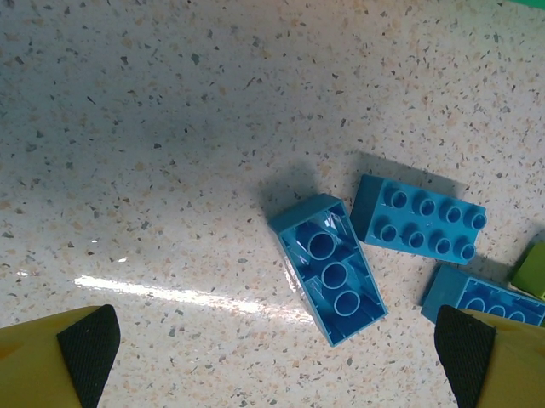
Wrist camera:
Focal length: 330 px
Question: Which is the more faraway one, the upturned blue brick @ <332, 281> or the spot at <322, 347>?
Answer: The spot at <322, 347>.

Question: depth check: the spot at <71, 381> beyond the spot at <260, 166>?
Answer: No.

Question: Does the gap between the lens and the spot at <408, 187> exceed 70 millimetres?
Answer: Yes.

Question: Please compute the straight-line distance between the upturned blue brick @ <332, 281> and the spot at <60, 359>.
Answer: 109 millimetres.

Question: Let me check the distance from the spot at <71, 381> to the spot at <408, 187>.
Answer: 142 millimetres.

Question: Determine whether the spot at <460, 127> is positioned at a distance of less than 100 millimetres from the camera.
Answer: No.

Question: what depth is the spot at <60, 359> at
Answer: 70 millimetres.

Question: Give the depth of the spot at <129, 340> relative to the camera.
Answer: 153 millimetres.

